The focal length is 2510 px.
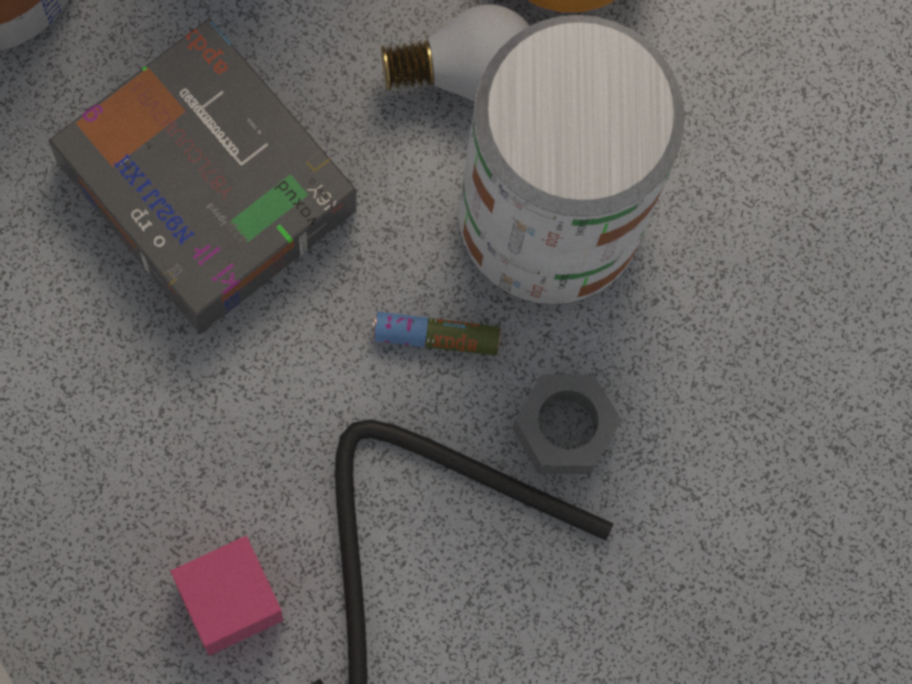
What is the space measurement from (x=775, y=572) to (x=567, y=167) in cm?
18.3

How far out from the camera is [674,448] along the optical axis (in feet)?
2.903

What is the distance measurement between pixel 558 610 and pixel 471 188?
0.498ft

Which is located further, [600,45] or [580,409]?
[580,409]

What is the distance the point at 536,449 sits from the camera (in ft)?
2.839

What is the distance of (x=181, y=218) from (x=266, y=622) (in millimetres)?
142

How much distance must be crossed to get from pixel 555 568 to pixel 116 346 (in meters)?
0.173

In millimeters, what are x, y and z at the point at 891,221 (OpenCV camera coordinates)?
(157, -43, 907)

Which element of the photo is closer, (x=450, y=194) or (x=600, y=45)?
(x=600, y=45)

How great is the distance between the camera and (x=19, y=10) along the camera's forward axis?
875mm

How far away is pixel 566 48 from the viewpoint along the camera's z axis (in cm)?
78.8

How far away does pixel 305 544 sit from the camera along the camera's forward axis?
0.872m

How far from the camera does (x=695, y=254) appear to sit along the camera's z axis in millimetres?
901

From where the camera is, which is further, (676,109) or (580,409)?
(580,409)

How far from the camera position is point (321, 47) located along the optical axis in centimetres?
91.3

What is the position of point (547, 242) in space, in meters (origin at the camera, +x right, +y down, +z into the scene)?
(0.030, -0.032, 0.814)

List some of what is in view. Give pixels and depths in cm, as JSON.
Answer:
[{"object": "battery", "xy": [436, 333], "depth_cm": 88.0}, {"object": "can", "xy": [567, 157], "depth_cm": 78.0}]

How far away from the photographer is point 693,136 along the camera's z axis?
35.89 inches
